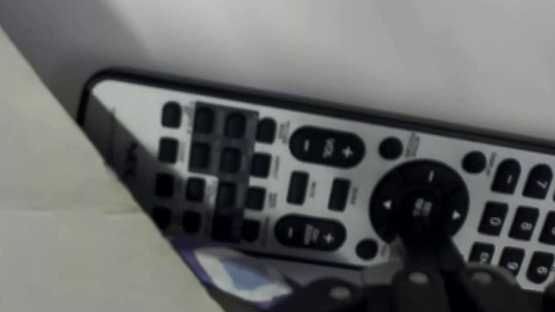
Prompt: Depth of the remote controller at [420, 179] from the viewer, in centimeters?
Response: about 16.8 cm

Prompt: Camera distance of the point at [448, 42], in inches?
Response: about 7.0 in

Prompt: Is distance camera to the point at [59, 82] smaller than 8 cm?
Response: no

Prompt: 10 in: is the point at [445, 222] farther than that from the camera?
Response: no

